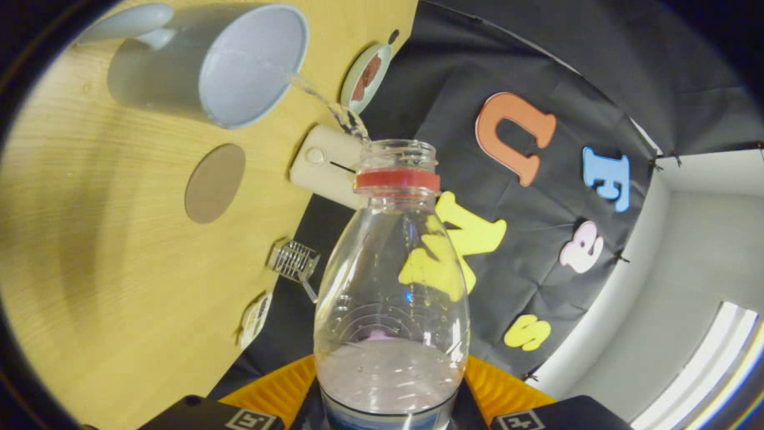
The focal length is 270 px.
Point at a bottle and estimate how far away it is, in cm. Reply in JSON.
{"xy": [393, 309], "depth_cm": 8.7}
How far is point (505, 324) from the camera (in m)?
1.058
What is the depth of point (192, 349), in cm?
36.4
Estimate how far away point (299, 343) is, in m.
0.985
